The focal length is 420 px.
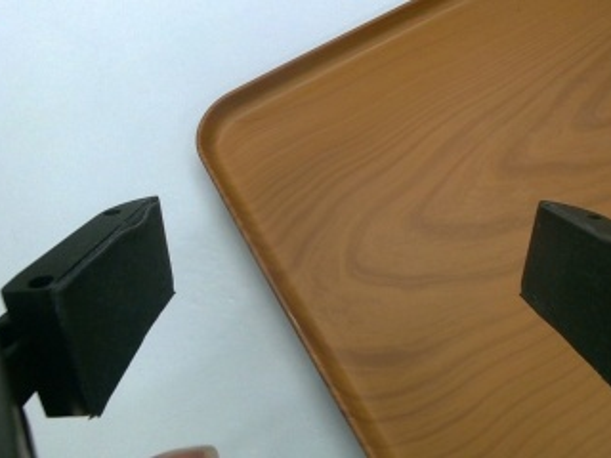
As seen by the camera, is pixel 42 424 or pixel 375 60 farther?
pixel 375 60

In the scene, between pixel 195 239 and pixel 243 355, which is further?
pixel 195 239

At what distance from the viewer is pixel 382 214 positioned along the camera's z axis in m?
0.205

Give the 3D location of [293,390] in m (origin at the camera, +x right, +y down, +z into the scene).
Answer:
(-0.005, 0.068, 0.176)

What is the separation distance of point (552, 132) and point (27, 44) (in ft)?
1.172

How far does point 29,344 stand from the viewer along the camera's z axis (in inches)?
2.71

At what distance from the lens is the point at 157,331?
196 mm

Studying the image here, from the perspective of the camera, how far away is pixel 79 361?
0.071 meters

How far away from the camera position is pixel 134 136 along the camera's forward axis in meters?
0.254

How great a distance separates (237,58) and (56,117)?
0.123 metres

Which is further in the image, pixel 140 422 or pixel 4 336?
pixel 140 422

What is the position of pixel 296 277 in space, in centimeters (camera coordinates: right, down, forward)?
(-0.4, 2.3, 19.7)

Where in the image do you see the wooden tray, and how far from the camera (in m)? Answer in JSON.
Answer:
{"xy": [447, 191], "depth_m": 0.205}

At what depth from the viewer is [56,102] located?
10.92 inches

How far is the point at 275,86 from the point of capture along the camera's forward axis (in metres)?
0.249

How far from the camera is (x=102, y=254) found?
7.8 centimetres

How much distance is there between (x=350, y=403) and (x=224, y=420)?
5.4 cm

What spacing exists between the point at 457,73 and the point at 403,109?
0.041m

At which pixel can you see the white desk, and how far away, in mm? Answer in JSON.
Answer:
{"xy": [58, 123], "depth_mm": 268}
